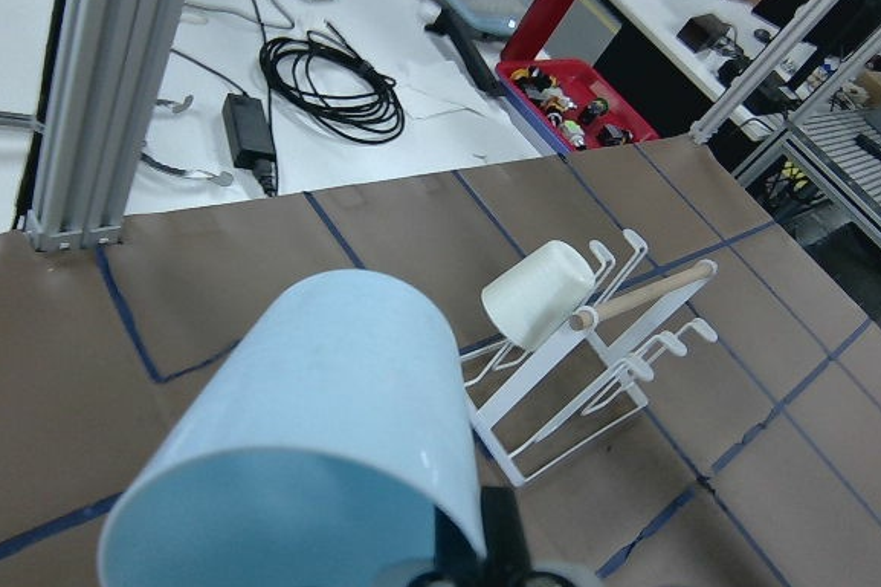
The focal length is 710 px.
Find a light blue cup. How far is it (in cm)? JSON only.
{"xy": [306, 470], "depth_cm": 18.3}
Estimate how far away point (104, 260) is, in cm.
61.1
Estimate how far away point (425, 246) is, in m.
0.852
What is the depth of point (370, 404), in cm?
13.0
